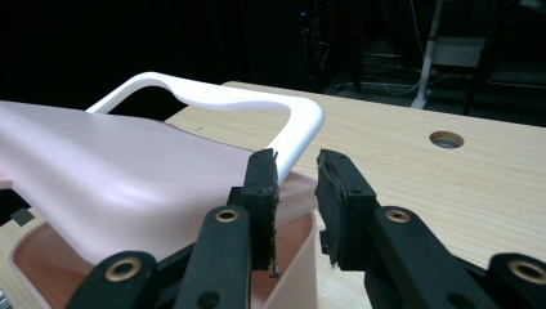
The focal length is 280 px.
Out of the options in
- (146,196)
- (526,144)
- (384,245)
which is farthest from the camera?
(526,144)

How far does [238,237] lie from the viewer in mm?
61

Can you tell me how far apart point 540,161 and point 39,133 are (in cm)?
55.9

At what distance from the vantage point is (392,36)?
193.5 centimetres

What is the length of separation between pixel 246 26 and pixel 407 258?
5.577 ft

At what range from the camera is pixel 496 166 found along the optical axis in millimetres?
393

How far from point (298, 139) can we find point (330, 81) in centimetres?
204.0

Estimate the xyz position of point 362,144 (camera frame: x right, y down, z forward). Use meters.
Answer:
(0.152, -0.016, 0.474)

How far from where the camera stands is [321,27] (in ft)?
6.276

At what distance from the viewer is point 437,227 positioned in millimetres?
330

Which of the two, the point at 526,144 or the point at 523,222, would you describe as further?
the point at 526,144

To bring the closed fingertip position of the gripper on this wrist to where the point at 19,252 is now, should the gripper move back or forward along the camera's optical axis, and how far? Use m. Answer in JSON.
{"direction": "forward", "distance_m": 0.117}

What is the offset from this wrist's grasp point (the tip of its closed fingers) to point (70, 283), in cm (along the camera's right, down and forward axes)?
(-19.7, 11.4, 14.6)

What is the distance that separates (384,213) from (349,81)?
2123mm

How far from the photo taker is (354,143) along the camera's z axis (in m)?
0.479

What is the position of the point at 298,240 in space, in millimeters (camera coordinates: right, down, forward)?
(21, 71, 231)

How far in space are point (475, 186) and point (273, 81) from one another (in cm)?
151.1

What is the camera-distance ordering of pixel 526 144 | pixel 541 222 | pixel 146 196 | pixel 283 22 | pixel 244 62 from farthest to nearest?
pixel 244 62 → pixel 283 22 → pixel 526 144 → pixel 541 222 → pixel 146 196

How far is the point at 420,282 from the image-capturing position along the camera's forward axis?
4.8 centimetres

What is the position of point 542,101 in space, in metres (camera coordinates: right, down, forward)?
(1.498, -0.294, 1.544)

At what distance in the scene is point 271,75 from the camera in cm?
174.6

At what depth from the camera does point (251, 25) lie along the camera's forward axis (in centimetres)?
156.7

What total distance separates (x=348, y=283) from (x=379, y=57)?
2.123 m

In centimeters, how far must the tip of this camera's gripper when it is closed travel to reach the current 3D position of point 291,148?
3.4

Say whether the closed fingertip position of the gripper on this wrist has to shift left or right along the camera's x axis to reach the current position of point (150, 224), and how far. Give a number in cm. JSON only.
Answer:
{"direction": "left", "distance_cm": 4.7}

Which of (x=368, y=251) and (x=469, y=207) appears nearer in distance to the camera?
(x=368, y=251)

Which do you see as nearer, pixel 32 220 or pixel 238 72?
pixel 32 220
